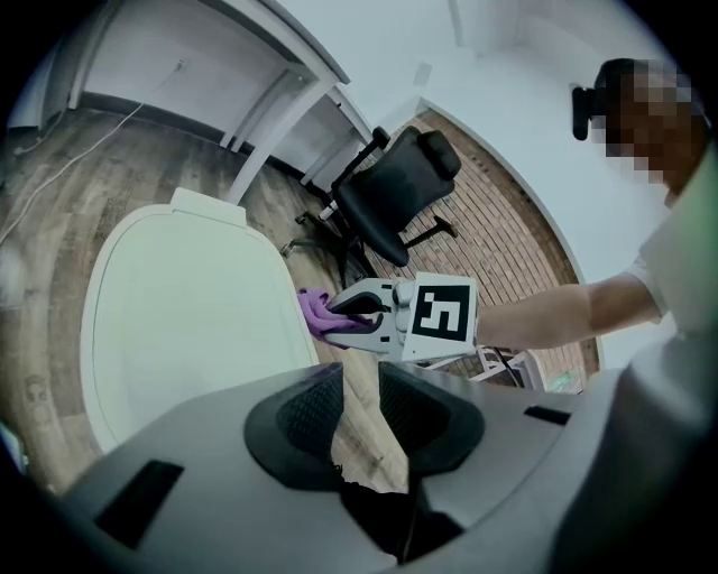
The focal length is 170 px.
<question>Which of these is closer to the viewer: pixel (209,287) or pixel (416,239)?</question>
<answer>Pixel (209,287).</answer>
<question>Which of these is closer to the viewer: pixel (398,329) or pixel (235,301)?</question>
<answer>Pixel (235,301).</answer>
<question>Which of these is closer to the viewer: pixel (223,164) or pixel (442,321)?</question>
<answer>Pixel (442,321).</answer>
